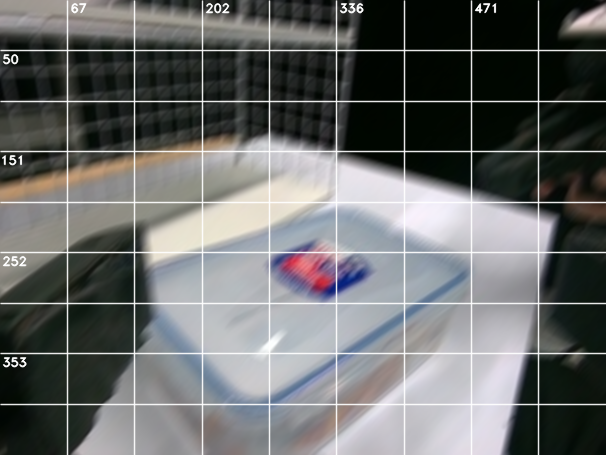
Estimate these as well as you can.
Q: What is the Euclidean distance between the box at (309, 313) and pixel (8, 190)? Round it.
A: Approx. 41cm.
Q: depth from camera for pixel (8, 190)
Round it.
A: Approx. 45cm.
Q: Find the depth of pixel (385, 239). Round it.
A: Approx. 30cm.
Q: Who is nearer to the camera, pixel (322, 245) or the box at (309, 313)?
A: The box at (309, 313).
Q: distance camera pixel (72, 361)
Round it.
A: Approx. 6cm.
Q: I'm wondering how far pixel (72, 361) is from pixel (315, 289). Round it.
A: Approx. 17cm.
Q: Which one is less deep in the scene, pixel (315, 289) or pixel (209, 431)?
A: Pixel (209, 431).
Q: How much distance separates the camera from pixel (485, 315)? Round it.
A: Approx. 34cm.
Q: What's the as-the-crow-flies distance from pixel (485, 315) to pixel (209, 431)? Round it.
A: Approx. 25cm.
